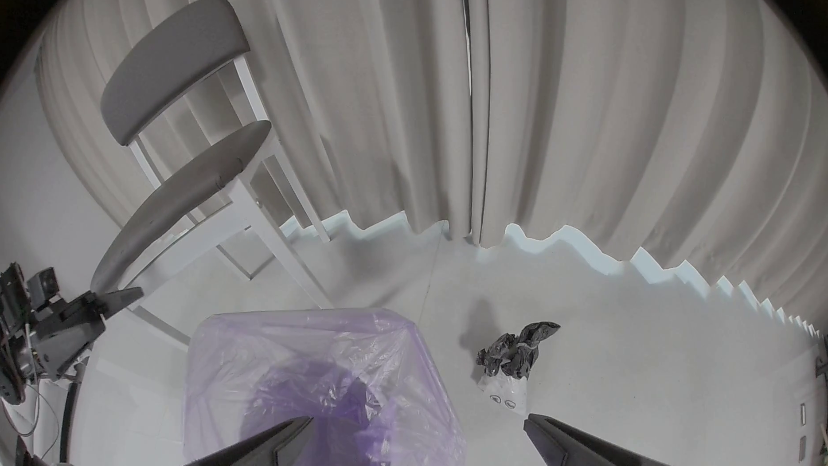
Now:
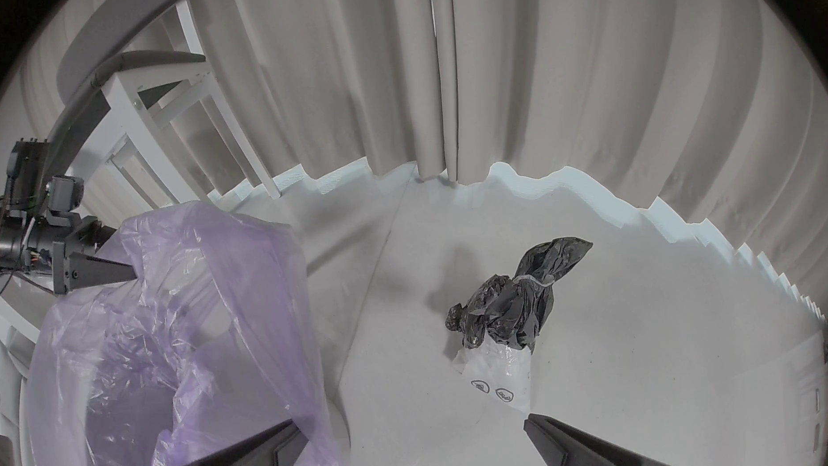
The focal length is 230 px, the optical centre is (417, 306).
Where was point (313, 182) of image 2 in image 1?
[359, 230]
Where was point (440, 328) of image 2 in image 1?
[468, 360]
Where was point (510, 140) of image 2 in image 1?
[522, 210]
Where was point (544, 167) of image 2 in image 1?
[547, 231]
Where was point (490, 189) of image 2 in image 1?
[504, 247]
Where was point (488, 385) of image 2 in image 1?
[500, 398]
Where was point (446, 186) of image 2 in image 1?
[470, 244]
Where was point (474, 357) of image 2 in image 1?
[492, 381]
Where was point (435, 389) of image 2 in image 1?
[466, 400]
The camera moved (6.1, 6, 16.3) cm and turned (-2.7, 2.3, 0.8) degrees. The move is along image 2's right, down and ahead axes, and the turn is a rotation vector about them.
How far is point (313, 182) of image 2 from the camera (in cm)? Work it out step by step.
Match in image 1: (359, 230)
Lens distortion: too large to triangulate
Depth ~ 58.3 cm
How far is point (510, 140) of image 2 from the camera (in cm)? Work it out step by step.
Match in image 1: (522, 210)
Lens distortion: too large to triangulate
Depth ~ 40.7 cm
